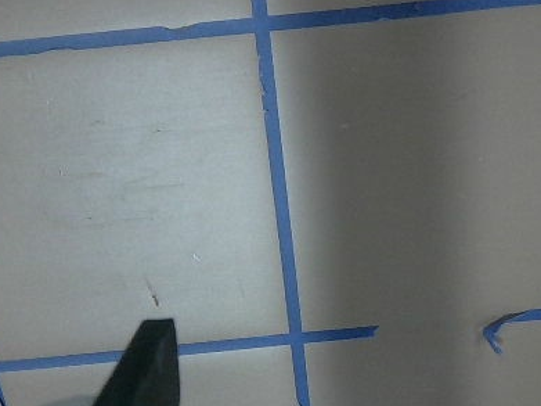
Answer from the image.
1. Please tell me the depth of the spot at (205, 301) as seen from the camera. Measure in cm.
around 48.9 centimetres
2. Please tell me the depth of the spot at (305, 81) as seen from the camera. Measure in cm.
around 42.6 centimetres
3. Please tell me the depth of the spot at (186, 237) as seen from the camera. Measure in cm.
around 47.1 centimetres
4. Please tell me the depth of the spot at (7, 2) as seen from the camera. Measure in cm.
around 41.6 centimetres
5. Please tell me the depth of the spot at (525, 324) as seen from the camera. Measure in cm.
around 48.6 centimetres
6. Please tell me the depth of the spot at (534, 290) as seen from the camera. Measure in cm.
around 47.5 centimetres
